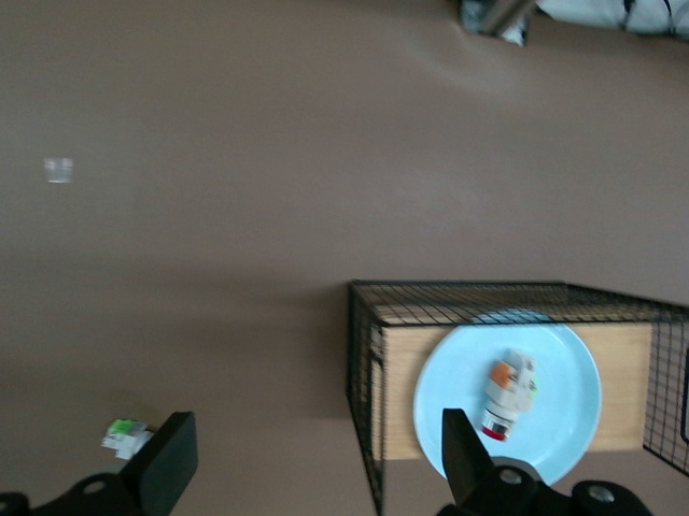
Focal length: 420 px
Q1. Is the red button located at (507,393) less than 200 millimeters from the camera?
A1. no

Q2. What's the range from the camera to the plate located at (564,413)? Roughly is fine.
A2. 417 millimeters

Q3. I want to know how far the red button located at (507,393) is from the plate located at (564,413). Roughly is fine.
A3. 82 millimeters

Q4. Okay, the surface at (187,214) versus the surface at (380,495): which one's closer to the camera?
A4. the surface at (380,495)

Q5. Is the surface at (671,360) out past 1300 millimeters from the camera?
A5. no

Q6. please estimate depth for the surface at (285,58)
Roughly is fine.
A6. 514 millimeters

